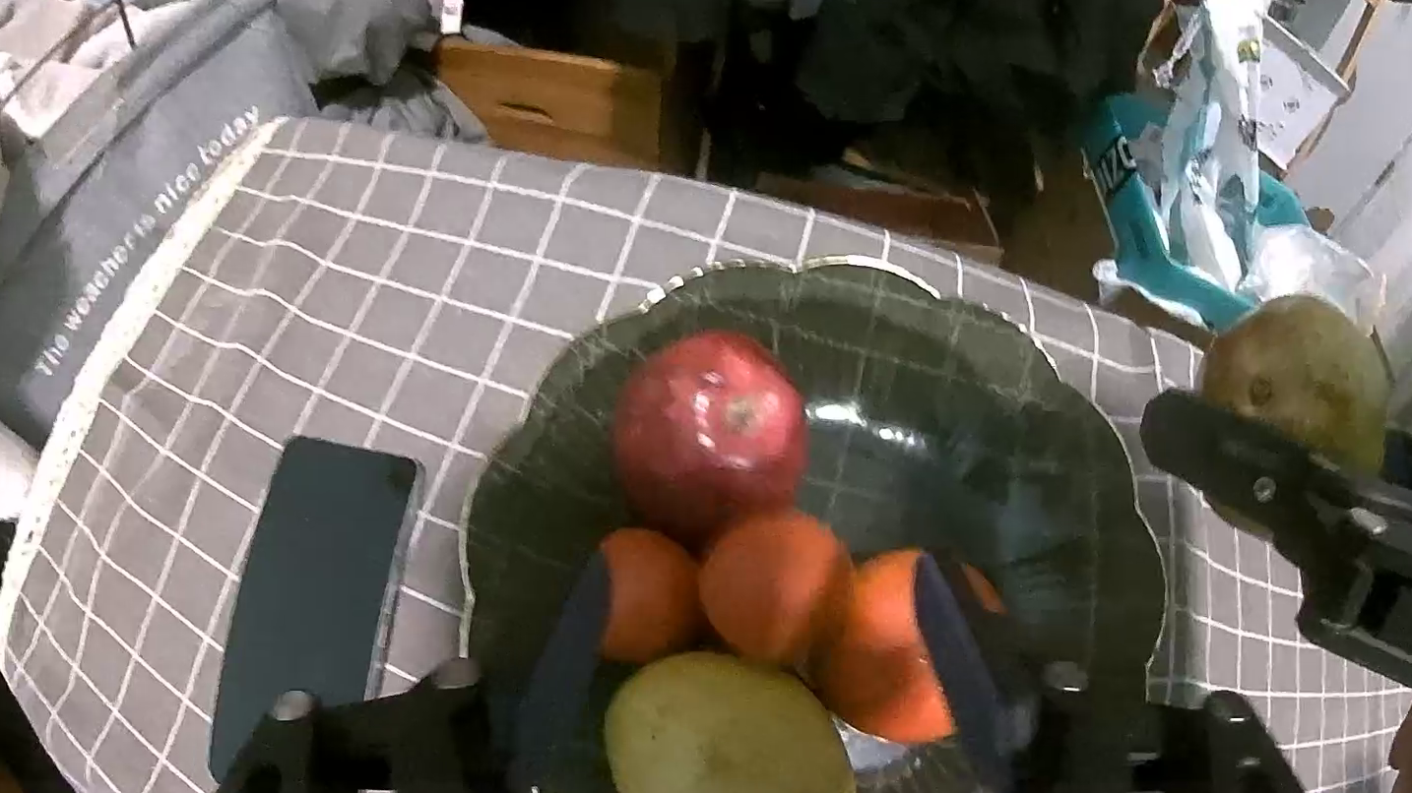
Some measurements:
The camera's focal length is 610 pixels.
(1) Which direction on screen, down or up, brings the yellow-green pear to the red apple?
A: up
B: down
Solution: A
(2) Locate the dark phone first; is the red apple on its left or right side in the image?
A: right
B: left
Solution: A
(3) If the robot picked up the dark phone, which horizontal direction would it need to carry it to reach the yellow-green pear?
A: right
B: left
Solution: A
